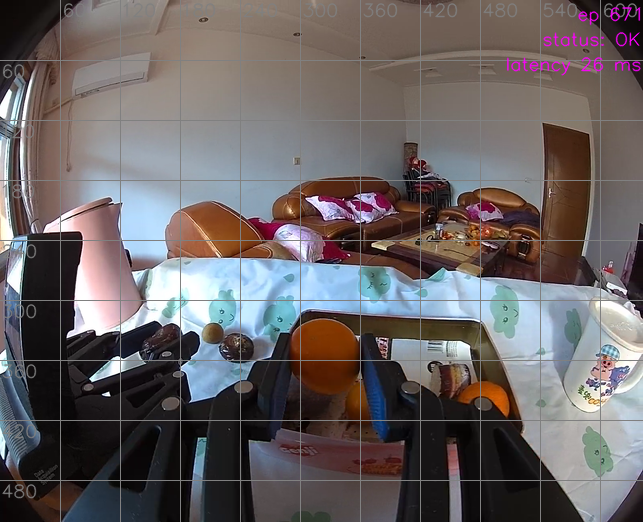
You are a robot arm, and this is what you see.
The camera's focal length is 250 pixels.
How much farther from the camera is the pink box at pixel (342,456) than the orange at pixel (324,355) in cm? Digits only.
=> 2.9
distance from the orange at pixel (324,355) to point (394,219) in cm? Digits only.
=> 293.7
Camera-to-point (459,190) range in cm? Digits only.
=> 364.6
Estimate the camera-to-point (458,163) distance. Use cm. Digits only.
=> 350.0
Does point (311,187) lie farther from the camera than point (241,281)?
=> Yep.
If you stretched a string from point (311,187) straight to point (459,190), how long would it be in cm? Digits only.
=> 271.2
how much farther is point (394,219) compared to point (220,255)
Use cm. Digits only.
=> 173.4
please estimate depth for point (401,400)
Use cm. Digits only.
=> 6.9
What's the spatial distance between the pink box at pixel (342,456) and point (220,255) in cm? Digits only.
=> 110.5
